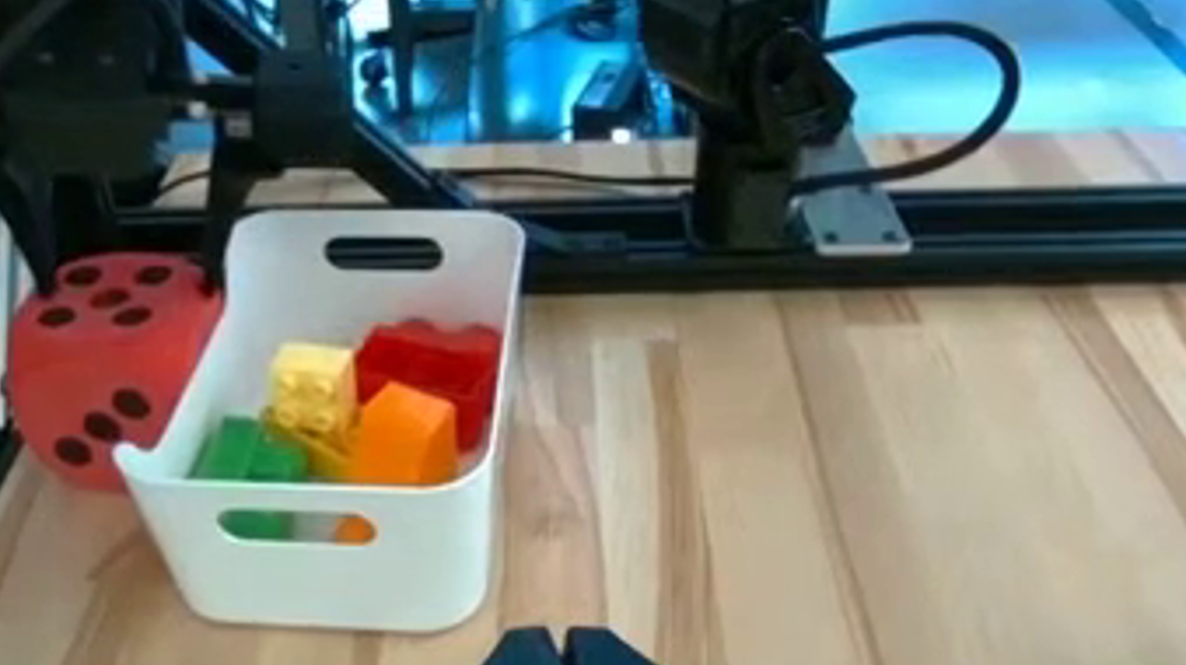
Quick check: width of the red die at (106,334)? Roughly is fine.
about 73 millimeters
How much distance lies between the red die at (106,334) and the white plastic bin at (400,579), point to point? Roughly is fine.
about 164 millimeters
